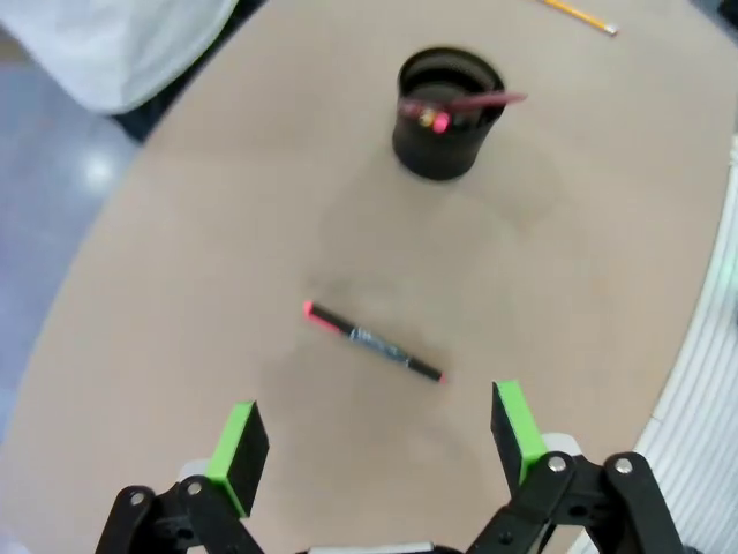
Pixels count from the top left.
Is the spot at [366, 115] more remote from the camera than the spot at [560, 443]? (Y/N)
Y

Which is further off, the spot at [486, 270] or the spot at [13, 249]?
spot at [13, 249]

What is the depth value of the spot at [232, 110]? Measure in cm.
39.1

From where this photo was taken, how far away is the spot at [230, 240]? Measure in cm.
37.5

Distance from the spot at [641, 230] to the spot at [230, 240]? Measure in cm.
41.7

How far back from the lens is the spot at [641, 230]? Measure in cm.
37.5

